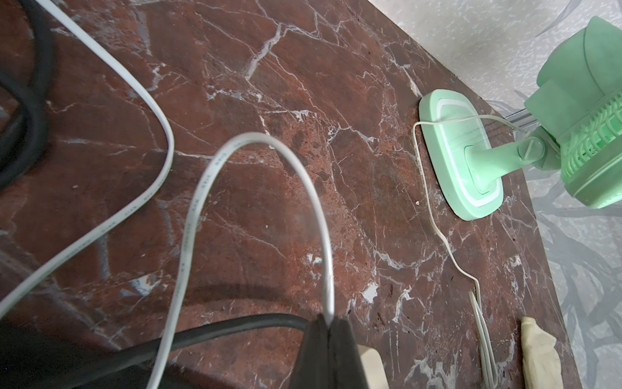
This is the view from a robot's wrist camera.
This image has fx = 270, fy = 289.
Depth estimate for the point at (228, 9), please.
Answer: 23 centimeters
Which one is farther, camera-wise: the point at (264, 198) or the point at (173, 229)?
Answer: The point at (264, 198)
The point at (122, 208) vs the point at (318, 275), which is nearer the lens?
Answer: The point at (122, 208)
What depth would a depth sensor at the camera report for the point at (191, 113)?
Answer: 19 centimeters
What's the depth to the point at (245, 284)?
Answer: 18 centimeters
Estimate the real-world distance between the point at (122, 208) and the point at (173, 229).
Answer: 3 centimeters
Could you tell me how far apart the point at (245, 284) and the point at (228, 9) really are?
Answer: 21 centimeters
